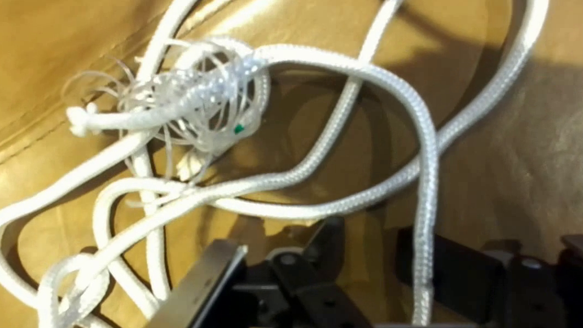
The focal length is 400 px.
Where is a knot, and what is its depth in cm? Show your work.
Pixel: (60, 313)
Opposite edges: (39, 286), (84, 317)
Apparent span = sqrt((84 - 39)^2 + (317 - 286)^2) = 55 px
Actual span ≈ 2.1 cm
Distance from the camera = focal length * actual span / apparent span = 400 * 2.1 / 55 = 15.3 cm
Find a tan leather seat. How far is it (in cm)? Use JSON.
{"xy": [545, 177], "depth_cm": 15.2}
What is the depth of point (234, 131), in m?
0.154
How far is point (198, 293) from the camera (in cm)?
10.4
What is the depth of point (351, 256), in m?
0.163
